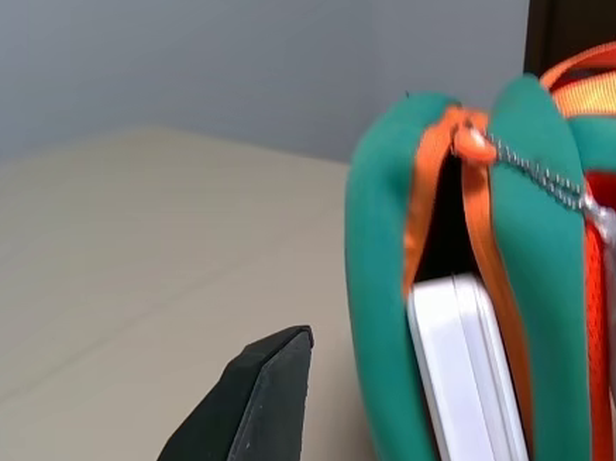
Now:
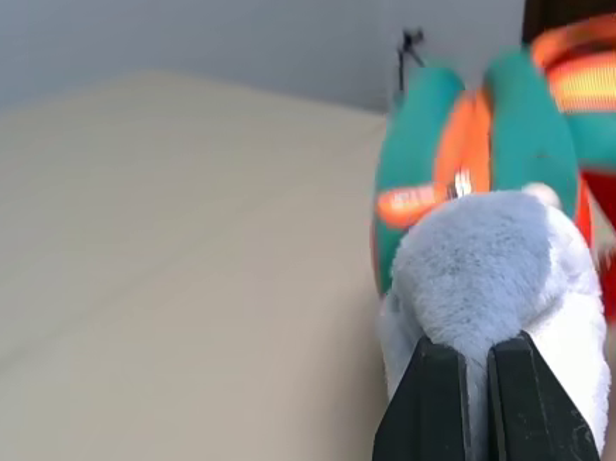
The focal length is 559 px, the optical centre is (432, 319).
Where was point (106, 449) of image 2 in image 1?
out of view
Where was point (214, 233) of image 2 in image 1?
[201, 282]
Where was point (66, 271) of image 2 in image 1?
[40, 321]
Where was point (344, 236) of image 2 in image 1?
[337, 285]
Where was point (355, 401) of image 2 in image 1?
out of view
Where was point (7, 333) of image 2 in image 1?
out of view
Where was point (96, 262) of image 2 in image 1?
[73, 312]
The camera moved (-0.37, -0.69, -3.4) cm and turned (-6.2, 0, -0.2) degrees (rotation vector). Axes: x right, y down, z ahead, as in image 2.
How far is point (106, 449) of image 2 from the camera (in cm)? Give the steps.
In image 1: out of view, so can't triangulate
Estimated depth ≈ 37.1 cm
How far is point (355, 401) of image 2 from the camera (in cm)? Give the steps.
In image 1: out of view, so can't triangulate
Estimated depth ≈ 41.8 cm
